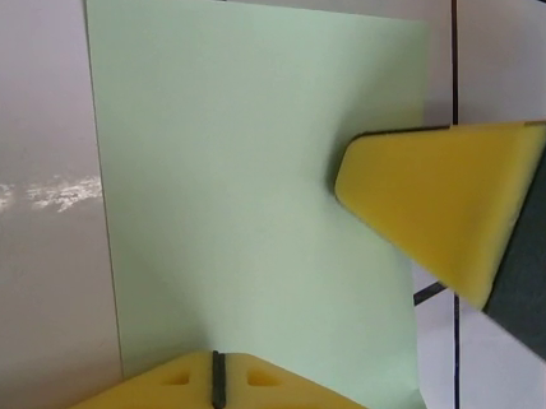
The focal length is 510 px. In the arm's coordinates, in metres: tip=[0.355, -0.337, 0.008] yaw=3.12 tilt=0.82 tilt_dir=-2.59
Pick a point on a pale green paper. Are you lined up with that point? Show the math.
Pale green paper: at (231, 103)
Going straight down, the gripper lands at: (204, 372)
Error right in the image ≈ 0.006 m
Error up in the image ≈ 0.051 m
Image right, in the arm's axes = (cos(yaw), sin(yaw)) = (cos(3.12), sin(3.12)) = (-1.000, 0.022)
Image up, in the arm's axes = (-sin(yaw), cos(yaw)) = (-0.022, -1.000)
Move = error right × image right + error up × image up = 0.006 × (-1.000, 0.022) + 0.051 × (-0.022, -1.000) = (-0.007, -0.051) m
New position = tip + move = (0.355, -0.337) + (-0.007, -0.051) = (0.348, -0.388) m
Distance to move = √((-0.007)² + (-0.051)²) = 0.051 m
Lined up (within 0.02 m)? 0.051 ≥ 0.02, so no
